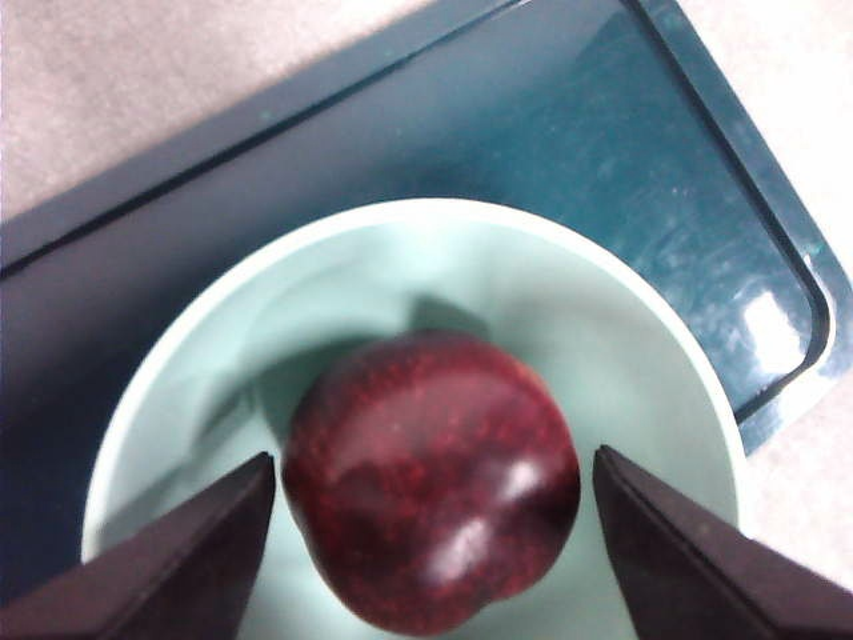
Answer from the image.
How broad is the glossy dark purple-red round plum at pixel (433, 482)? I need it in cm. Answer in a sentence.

Measured across, the glossy dark purple-red round plum at pixel (433, 482) comes to 5.4 cm.

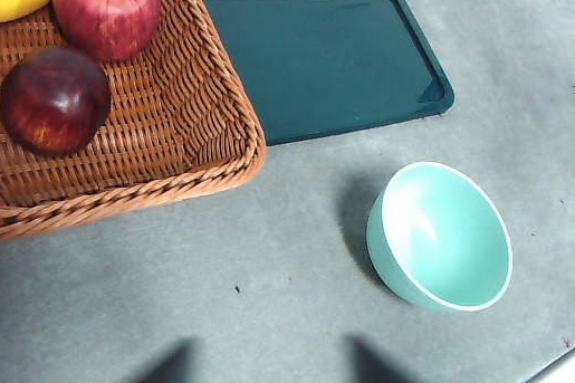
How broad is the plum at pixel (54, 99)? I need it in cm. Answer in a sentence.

Measured across, the plum at pixel (54, 99) comes to 6.7 cm.

